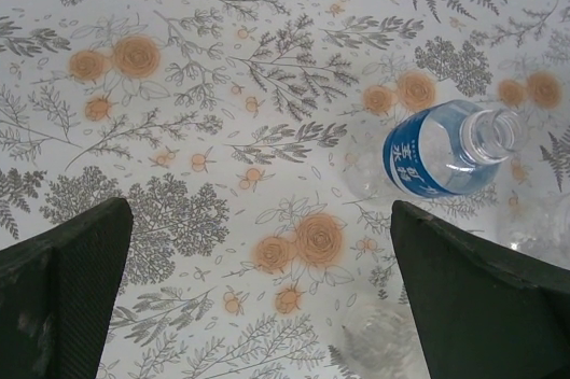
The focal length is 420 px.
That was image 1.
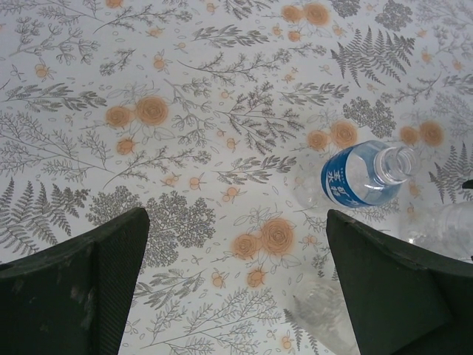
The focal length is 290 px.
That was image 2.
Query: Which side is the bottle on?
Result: right
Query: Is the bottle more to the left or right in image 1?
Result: right
